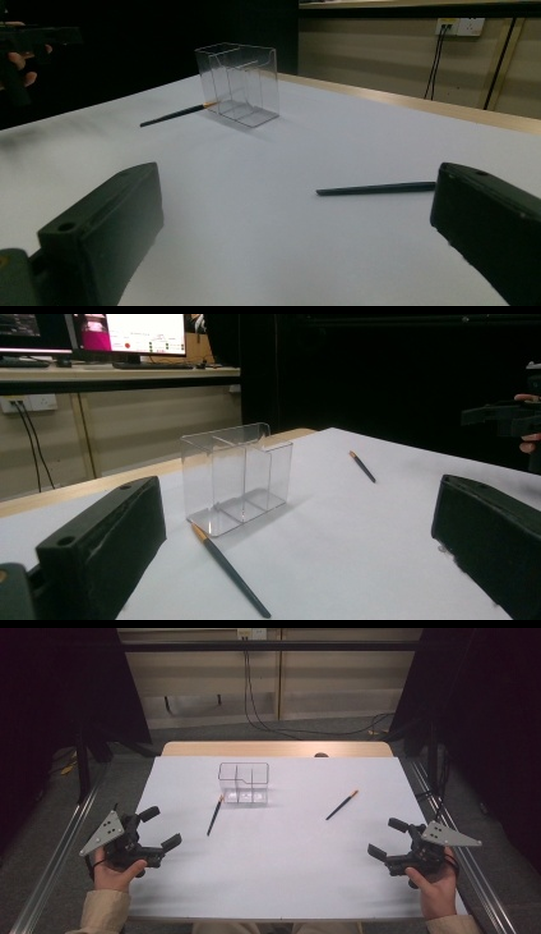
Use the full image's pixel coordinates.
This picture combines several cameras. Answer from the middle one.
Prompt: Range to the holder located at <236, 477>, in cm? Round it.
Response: 30 cm or so.

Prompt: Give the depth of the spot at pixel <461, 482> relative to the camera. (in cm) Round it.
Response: It's roughly 8 cm from the lens.

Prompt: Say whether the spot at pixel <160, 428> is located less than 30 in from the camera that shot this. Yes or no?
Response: no

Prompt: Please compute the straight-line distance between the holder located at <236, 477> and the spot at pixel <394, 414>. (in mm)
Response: They're about 1227 mm apart.

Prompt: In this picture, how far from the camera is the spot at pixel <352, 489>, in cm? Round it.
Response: About 44 cm.

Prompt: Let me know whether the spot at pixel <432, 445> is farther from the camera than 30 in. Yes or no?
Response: yes

